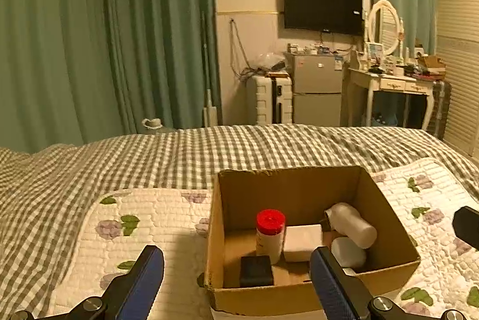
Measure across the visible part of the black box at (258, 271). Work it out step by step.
Physical size ≈ 3.7 cm
Edge pixels: (239, 271), (272, 271)
Apparent size = 272 − 239 = 33 px
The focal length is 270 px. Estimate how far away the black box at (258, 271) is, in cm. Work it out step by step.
Depth = focal length × physical size / apparent size = 270 × 3.7 / 33 = 30.3 cm
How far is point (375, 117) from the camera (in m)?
2.103
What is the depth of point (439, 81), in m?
1.794
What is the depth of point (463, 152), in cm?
184.6
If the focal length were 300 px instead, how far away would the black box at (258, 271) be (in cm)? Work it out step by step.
Depth = focal length × physical size / apparent size = 300 × 3.7 / 33 = 33.6 cm
